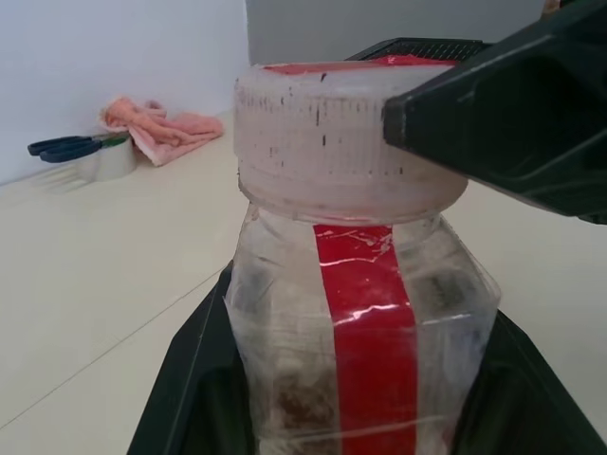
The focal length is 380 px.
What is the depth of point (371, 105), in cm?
5.4
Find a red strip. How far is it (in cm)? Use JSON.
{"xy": [372, 312], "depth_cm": 5.4}
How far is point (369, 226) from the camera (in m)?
0.059
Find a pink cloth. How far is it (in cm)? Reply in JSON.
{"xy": [165, 139], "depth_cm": 55.3}
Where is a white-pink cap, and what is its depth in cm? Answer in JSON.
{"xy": [317, 161], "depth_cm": 5.5}
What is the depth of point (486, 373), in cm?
6.0
